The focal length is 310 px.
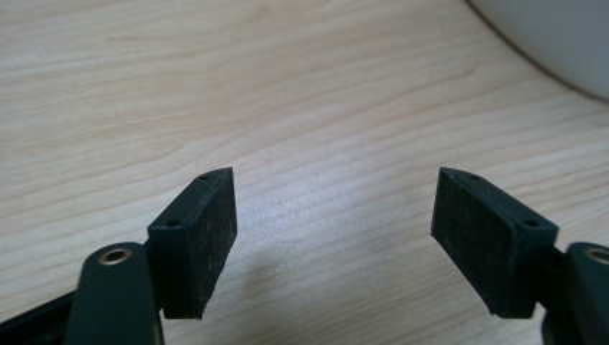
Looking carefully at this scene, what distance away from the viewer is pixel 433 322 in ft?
0.353

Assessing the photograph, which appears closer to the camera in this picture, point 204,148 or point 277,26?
point 204,148

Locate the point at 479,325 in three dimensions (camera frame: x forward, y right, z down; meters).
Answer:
(0.107, 0.060, 0.053)

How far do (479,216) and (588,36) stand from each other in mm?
130

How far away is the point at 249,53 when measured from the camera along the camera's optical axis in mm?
180

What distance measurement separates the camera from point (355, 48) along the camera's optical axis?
7.09 inches

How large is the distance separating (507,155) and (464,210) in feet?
0.250

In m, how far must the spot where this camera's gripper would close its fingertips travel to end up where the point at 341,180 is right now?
0.024

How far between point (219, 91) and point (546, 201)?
161 mm

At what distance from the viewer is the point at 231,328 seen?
4.25 inches

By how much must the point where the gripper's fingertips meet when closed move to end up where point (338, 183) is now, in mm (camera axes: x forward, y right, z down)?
(22, 5, -3)

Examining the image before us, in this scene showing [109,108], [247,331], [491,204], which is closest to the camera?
[491,204]

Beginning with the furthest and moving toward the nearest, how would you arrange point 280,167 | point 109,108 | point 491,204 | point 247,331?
1. point 109,108
2. point 280,167
3. point 247,331
4. point 491,204

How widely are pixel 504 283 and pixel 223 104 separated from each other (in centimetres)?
13.9

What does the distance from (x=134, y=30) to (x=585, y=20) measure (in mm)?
240

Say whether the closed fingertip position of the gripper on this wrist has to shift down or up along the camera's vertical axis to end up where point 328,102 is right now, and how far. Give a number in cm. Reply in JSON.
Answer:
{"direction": "up", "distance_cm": 4.3}

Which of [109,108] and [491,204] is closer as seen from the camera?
[491,204]

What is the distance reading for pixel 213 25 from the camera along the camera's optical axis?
19.4cm

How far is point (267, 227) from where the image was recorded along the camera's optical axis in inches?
4.97

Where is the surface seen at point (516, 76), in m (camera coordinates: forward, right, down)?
(0.166, 0.114, -0.052)

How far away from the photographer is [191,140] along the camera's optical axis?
14.9 cm

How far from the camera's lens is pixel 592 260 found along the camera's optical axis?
6.0cm

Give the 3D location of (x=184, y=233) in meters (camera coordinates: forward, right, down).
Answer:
(0.067, -0.026, 0.013)

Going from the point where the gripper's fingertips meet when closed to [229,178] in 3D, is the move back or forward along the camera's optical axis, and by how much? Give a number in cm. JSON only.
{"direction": "back", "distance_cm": 1.8}

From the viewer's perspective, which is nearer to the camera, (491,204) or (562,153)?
(491,204)

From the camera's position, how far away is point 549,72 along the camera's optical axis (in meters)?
0.165

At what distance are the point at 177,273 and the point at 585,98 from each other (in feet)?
0.659
